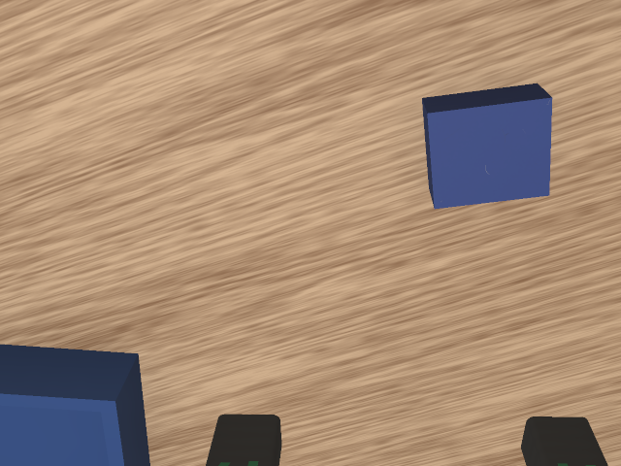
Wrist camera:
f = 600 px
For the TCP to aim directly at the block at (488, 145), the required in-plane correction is 2.7 centimeters right and 2.9 centimeters up.
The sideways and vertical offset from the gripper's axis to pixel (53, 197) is 10.1 centimeters left and 0.7 centimeters up.
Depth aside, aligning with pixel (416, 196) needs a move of 1.0 centimeters right and 0.8 centimeters up.
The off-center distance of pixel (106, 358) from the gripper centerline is 9.5 centimeters left.
